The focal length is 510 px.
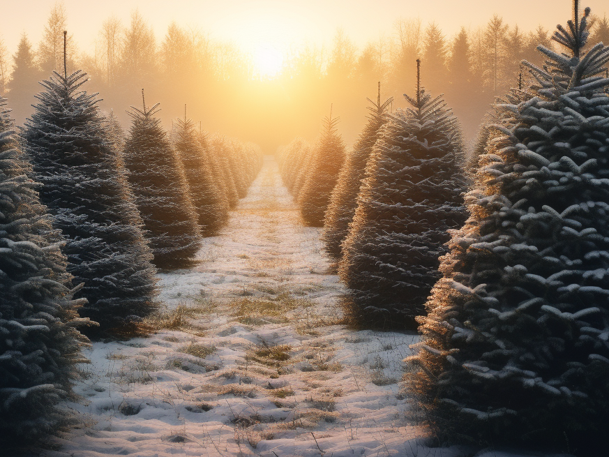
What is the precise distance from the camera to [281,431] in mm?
5120

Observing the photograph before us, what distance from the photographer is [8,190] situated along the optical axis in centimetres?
418

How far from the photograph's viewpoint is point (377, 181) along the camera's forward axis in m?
8.67

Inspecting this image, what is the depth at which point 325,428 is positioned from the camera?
5234 millimetres

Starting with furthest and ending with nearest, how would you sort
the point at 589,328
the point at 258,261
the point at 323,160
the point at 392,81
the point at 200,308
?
1. the point at 392,81
2. the point at 323,160
3. the point at 258,261
4. the point at 200,308
5. the point at 589,328

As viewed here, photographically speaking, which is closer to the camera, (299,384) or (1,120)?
(1,120)

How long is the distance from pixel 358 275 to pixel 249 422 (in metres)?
3.83

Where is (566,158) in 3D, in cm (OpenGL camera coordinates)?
(208, 56, -424)

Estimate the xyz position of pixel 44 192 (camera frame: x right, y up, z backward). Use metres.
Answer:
(-4.01, 0.55, -7.57)

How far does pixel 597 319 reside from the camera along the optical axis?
4.15m

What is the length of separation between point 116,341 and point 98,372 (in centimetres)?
130

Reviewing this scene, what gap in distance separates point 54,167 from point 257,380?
4.48m

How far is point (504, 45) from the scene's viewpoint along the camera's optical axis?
7128cm

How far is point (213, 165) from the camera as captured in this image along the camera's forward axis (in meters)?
25.2

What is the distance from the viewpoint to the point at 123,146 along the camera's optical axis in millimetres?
13541

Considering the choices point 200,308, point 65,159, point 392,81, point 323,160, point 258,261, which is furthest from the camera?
point 392,81

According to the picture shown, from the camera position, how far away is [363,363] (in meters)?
7.07

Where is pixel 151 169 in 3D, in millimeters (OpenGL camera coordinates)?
(-3992, 1544, -12987)

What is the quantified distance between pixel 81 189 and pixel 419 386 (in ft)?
18.7

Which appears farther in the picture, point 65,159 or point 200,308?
point 200,308

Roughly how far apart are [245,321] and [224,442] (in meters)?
4.27

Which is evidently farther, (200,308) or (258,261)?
(258,261)

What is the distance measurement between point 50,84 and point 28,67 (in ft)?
248
